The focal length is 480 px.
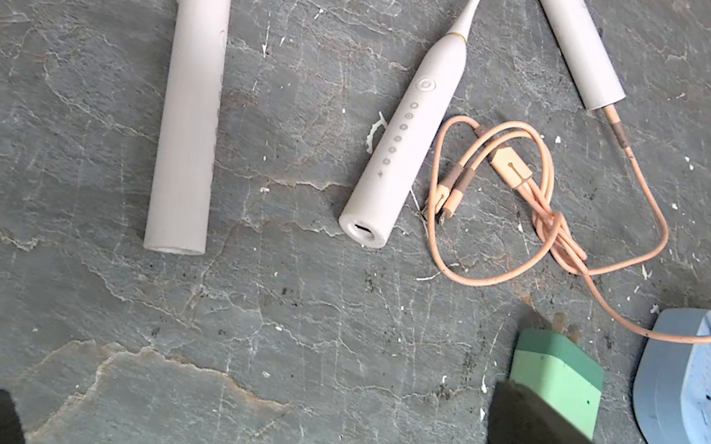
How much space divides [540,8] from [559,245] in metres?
0.171

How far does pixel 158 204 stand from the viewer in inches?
7.11

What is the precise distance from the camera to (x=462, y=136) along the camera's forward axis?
1.035ft

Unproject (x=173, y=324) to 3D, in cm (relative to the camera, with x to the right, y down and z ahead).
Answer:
(-7.6, 3.9, 19.6)

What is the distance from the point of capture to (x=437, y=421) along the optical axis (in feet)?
0.895

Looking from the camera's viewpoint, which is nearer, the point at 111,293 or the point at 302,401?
the point at 111,293

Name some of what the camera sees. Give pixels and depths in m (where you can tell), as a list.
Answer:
- pink cable (542, 217)
- blue power strip (676, 411): 0.346 m

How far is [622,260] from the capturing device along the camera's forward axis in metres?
0.391

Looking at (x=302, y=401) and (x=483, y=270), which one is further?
(x=483, y=270)

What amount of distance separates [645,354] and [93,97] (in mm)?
373

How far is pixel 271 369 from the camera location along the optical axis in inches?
8.69

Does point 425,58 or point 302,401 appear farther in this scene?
point 425,58

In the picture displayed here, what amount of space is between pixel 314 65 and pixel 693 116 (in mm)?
394

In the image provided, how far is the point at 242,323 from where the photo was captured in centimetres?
21.5

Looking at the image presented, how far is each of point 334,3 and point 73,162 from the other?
6.62 inches

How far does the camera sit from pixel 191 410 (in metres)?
0.198

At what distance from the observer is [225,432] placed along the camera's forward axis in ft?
0.674

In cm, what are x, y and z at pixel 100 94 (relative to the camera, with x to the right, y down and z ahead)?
(-10.9, -5.1, 18.7)
